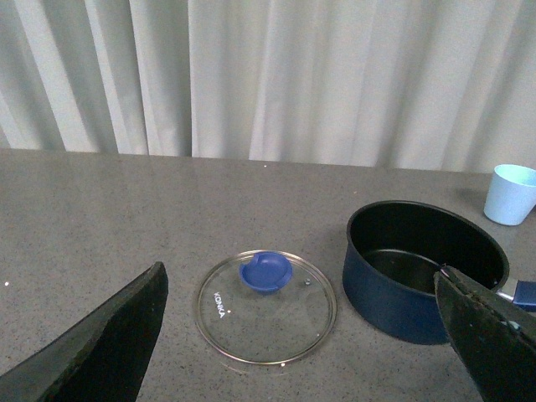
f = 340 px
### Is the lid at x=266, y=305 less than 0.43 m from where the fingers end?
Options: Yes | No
Yes

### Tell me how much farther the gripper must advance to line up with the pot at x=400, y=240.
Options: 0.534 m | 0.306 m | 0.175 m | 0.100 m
0.306 m

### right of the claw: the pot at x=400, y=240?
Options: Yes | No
Yes

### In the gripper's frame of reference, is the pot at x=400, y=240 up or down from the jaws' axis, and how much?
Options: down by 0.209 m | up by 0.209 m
down by 0.209 m

